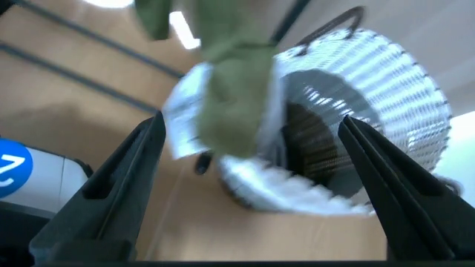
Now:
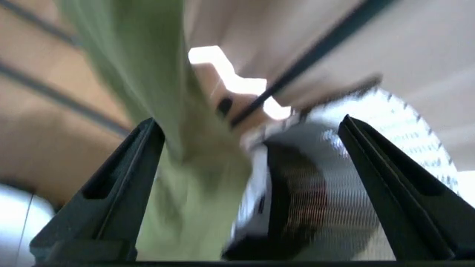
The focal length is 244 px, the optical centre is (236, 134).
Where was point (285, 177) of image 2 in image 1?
[295, 140]
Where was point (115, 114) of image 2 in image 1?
[139, 94]
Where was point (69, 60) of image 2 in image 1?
[95, 52]
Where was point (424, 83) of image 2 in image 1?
[408, 33]
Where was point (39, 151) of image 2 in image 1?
[80, 129]
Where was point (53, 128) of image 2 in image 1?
[89, 109]
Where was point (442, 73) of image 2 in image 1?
[421, 20]
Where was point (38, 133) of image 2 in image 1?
[78, 114]
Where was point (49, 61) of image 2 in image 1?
[79, 54]
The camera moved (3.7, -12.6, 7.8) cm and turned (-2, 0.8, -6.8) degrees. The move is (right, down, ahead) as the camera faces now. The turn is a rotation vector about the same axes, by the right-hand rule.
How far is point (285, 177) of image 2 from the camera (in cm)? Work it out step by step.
Match in image 1: (295, 140)
Lens distortion: small
Without the rotation = (295, 140) rotated by (2, -0.8, 6.8) degrees = (291, 138)
Parallax in y = 138 - 177 = -39 px
Pixels from centre = 138 - 134 = 4 px
Depth = (focal length × move down - pixels from centre × move ahead) / parallax = (244 × (-12.6) - 4 × 7.8) / (-39) = (-3074.4 - 31.2) / (-39) = -3105.6 / (-39) = 79.6 cm
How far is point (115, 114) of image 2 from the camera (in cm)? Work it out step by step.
Match in image 1: (139, 94)
Lens distortion: small
Without the rotation = (139, 94) rotated by (2, -0.8, 6.8) degrees = (140, 73)
Parallax in y = 73 - 114 = -41 px
Pixels from centre = 73 - 134 = -61 px
Depth = (focal length × move down - pixels from centre × move ahead) / parallax = (244 × (-12.6) - (-61) × 7.8) / (-41) = (-3074.4 - (-475.8)) / (-41) = -2598.6 / (-41) = 63.4 cm
